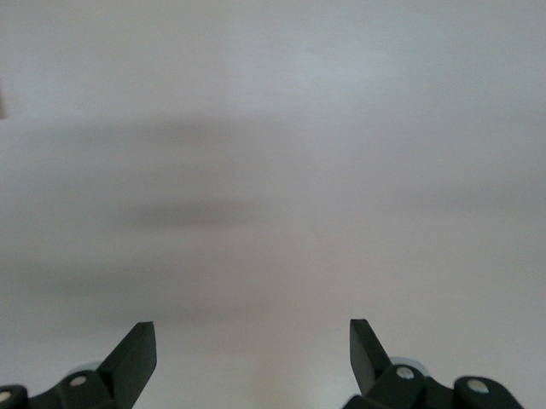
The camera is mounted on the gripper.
<question>am i right that the spot at (252, 314) is further from camera than the spot at (215, 69)
(Y/N)</question>
<answer>Y</answer>
<question>am i right that the spot at (426, 143) is further from camera than the spot at (231, 394)
(Y/N)</question>
<answer>N</answer>
<question>am i right that the spot at (128, 294) is further from camera than the spot at (416, 91)
(Y/N)</question>
<answer>Y</answer>
<question>I'd like the distance from the camera to the spot at (191, 222). Tell me briefly.</question>
<answer>446 mm or so.</answer>
<question>Using depth, how far is the spot at (231, 394) from the spot at (128, 294)? Tell me briefly.</question>
<answer>About 237 mm.</answer>
